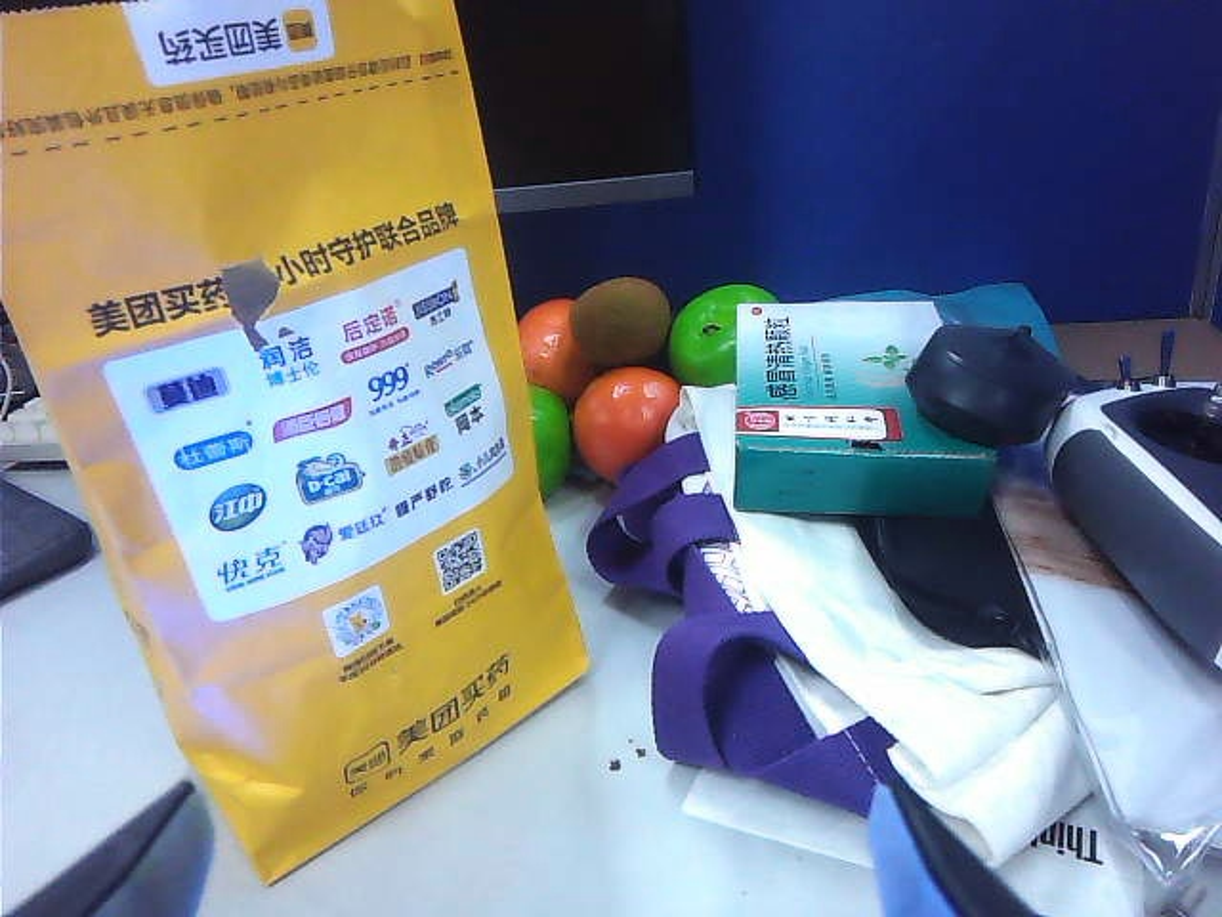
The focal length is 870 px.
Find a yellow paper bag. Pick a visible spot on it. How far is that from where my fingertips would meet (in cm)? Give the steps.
Where the fingertips would meet: at (540, 793), depth: about 9.6 cm
Yellow paper bag: at (289, 423), depth: about 25.0 cm
Forward = object depth - fingertip depth = 25.0 - 9.6 = 15.4 cm
Right of the fingertips: about -8.7 cm
Down from the fingertips: about -4.6 cm
Straight-line distance = sqrt(forward^2 + right^2 + down^2) = sqrt(15.4^2 + (-8.7)^2 + (-4.6)^2) = 18.3 cm
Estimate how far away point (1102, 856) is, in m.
0.274
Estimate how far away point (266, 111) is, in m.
0.225
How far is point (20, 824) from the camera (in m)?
0.349
